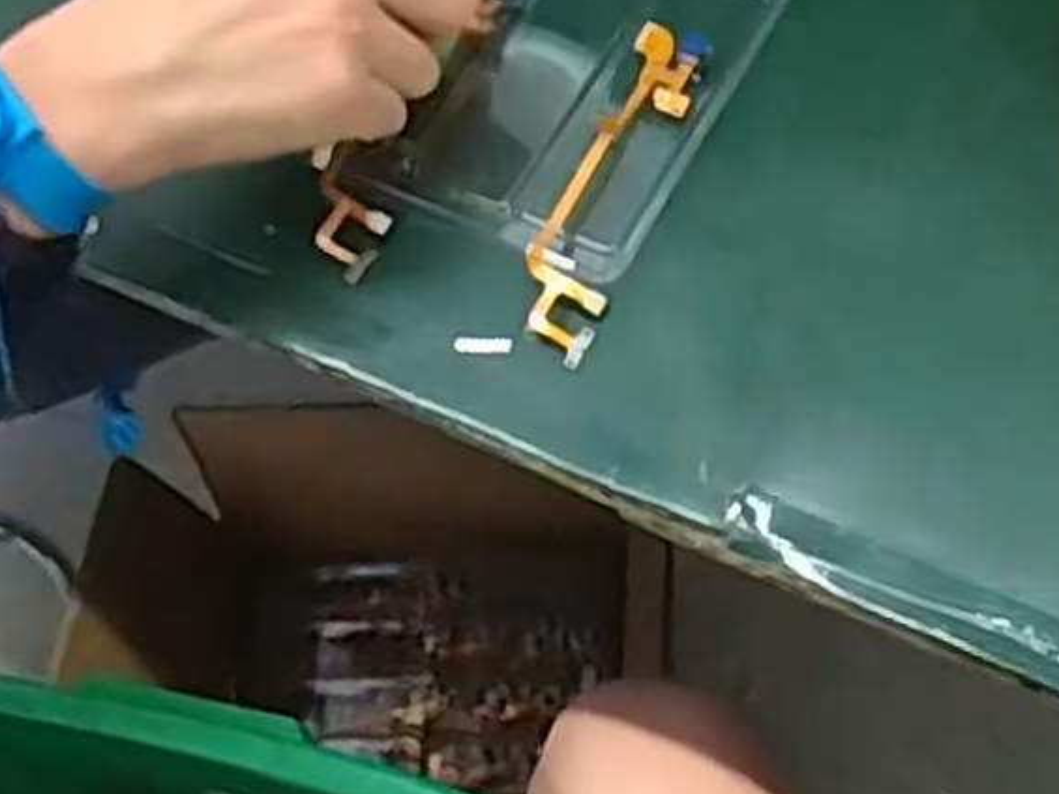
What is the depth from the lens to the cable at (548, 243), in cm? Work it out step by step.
Edge pixels: (670, 28), (539, 339)
Real span parallel to the image plane ~ 11.2 cm
Span in the image = sqrt((670 - 539)**2 + (339 - 28)**2) = 337 px
Focal length ~ 1320 px
Depth = focal length * real span / span in the image = 1320 * 11.2 / 337 = 43.9 cm
